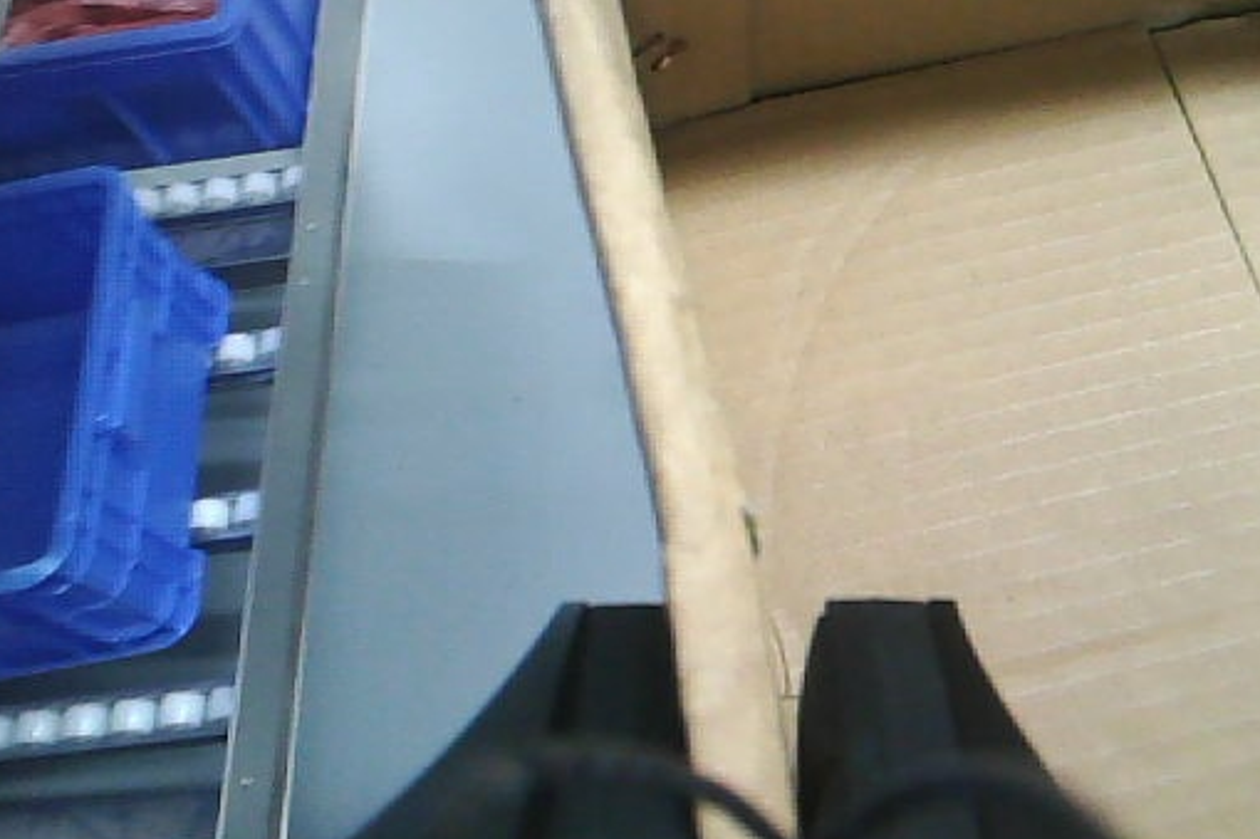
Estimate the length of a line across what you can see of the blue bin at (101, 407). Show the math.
Actual size ≈ 35.1 cm
Opposite edges: (101, 169), (101, 657)
Apparent size = 657 − 169 = 488 px
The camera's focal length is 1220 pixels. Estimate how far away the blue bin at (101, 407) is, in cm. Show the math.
Depth = focal length × actual size / apparent size = 1220 × 35.1 / 488 = 87.8 cm
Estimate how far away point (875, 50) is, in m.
0.317
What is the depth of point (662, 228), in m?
0.120
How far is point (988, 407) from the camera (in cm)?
29.3
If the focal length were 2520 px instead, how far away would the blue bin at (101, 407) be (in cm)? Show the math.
Depth = focal length × actual size / apparent size = 2520 × 35.1 / 488 = 181.3 cm
